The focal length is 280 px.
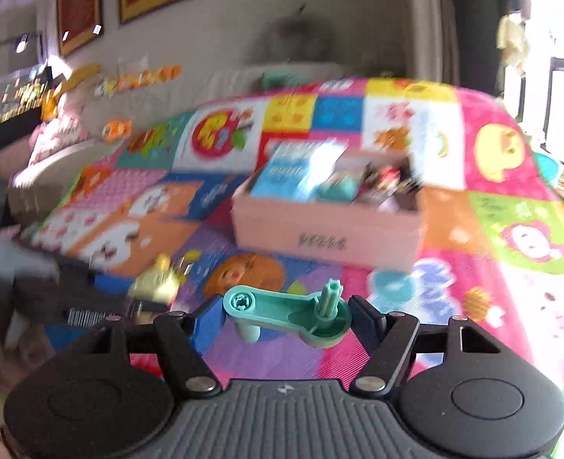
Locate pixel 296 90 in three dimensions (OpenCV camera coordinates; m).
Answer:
(0.031, -0.305, 0.581)

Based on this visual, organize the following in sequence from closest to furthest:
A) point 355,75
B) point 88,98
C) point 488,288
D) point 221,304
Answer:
point 221,304, point 488,288, point 355,75, point 88,98

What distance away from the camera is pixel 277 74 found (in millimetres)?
1052

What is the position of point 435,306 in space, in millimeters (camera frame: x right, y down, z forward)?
(141, 70, 229)

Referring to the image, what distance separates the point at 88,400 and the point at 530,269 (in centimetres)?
42.9

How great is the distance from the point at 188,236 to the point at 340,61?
1177 millimetres

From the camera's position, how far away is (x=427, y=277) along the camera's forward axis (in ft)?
0.862

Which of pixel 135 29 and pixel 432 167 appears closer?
pixel 432 167

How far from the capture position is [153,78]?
4.541 feet

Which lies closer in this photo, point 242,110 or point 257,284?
point 257,284

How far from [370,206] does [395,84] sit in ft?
1.426

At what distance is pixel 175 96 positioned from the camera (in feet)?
4.193

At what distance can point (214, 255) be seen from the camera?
32.3 centimetres

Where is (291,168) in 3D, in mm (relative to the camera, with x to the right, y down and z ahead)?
(10, -65, 302)

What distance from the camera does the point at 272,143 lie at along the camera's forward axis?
53.9cm

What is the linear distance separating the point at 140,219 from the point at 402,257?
0.374 meters

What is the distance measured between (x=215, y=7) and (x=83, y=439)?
67.14 inches

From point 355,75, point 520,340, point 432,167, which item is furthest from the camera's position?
point 355,75

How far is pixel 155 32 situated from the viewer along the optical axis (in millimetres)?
1326

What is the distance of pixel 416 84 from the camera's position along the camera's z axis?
525 millimetres

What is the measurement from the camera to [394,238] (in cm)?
26.0

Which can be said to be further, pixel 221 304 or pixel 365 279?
pixel 365 279

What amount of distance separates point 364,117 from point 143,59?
1.644m
